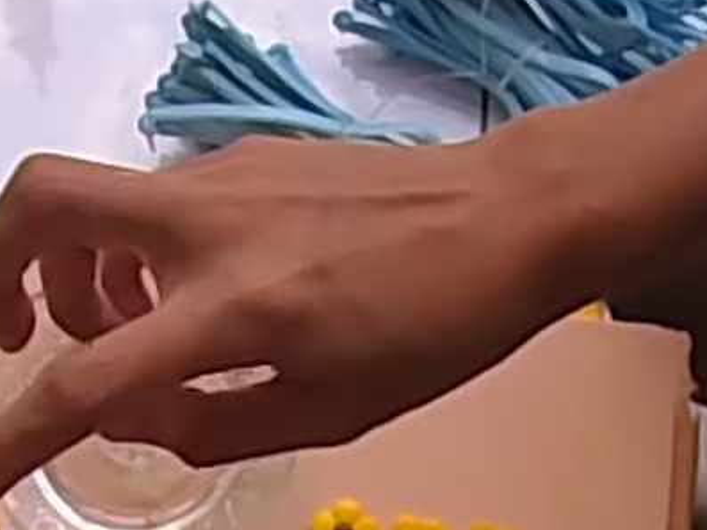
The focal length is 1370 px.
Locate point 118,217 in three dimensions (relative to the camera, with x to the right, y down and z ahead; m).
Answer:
(-0.050, -0.010, 0.287)

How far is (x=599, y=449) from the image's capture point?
481 mm

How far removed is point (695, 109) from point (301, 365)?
0.365ft

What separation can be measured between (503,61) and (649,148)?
0.47 metres

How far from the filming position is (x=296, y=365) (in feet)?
0.96

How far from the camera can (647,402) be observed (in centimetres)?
48.2

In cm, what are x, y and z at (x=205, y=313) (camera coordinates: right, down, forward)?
(-3.0, 1.0, 28.1)

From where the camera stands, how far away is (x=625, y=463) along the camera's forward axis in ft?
1.58

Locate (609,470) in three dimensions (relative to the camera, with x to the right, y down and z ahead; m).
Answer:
(0.087, 0.070, 0.481)

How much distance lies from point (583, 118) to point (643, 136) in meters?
0.01

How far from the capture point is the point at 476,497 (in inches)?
18.90

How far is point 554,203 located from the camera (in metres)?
0.31

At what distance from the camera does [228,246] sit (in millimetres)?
291

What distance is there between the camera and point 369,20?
80.1 cm

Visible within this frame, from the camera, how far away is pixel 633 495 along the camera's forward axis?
47.9 centimetres

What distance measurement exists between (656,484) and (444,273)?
20.8cm

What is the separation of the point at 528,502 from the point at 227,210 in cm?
22.7
